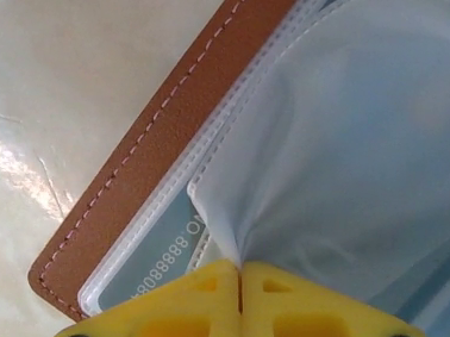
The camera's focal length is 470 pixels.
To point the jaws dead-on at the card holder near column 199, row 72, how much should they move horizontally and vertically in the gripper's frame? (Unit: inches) Left: 0.3in and up: 1.4in.
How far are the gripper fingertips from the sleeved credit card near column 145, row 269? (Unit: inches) Approximately 0.8in.
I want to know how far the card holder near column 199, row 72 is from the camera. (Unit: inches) Approximately 4.0in.
